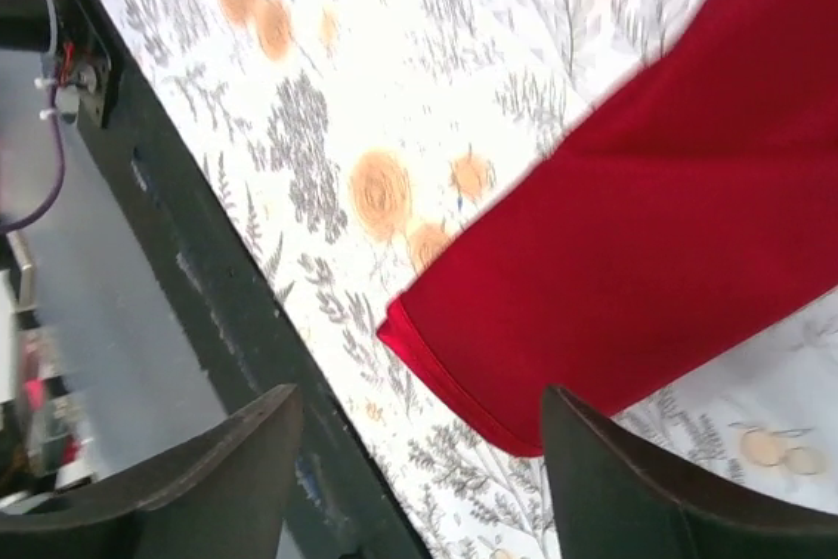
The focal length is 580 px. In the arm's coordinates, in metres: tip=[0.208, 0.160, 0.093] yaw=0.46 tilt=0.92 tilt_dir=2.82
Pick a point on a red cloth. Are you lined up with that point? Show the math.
Red cloth: at (724, 191)
Spot straight below the gripper: (536, 350)
Gap right in the image ≈ 0.048 m
Gap up in the image ≈ 0.052 m
Image right, in the arm's axes = (cos(yaw), sin(yaw)) = (cos(0.46), sin(0.46)) = (0.896, 0.444)
Image up, in the arm's axes = (-sin(yaw), cos(yaw)) = (-0.444, 0.896)
Move = gap right · image right + gap up · image up = 0.048 · (0.896, 0.444) + 0.052 · (-0.444, 0.896) = (0.020, 0.068) m
New position = tip + move = (0.208, 0.160) + (0.020, 0.068) = (0.228, 0.228) m
Distance to move = √(0.020² + 0.068²) = 0.071 m
Lined up (within 0.02 m)? 0.071 ≥ 0.02, so no
